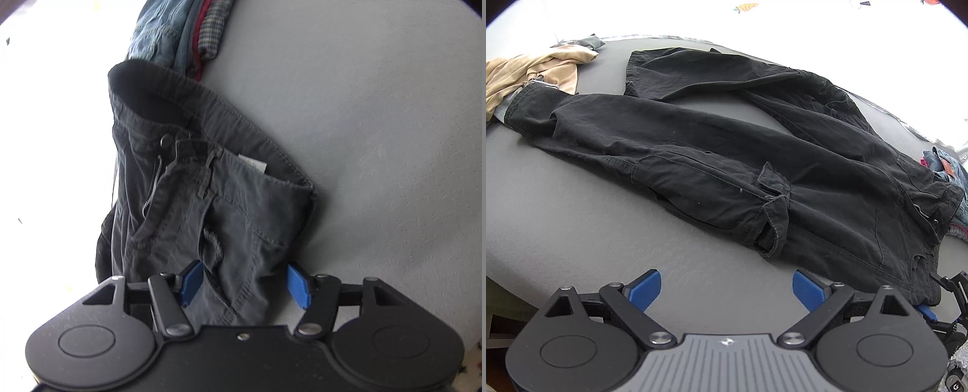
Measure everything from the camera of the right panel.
- I'd like the distance from the camera to the surface at (696, 167). In cm, please. Reply in plain English.
- The depth is 25.2 centimetres.
- Of the surface at (586, 67) and the surface at (594, 132), is the latter farther from the camera? True or false?
- false
- How far away does the grey table at (561, 210) sit from the point where this was shot? In cm, please. Reply in plain English.
- Roughly 24.3 centimetres from the viewpoint.
- What's the distance from my viewpoint to the surface at (669, 165)? In cm, please. Reply in plain English.
- 25.1 centimetres or so.
- In the actual world, the grey table at (561, 210) is how far from the surface at (594, 132)? In cm, please. Reply in plain English.
- The distance is about 13.0 centimetres.
- Quick sanity check: the surface at (560, 162) more than 47 centimetres out from the camera? True or false?
- false
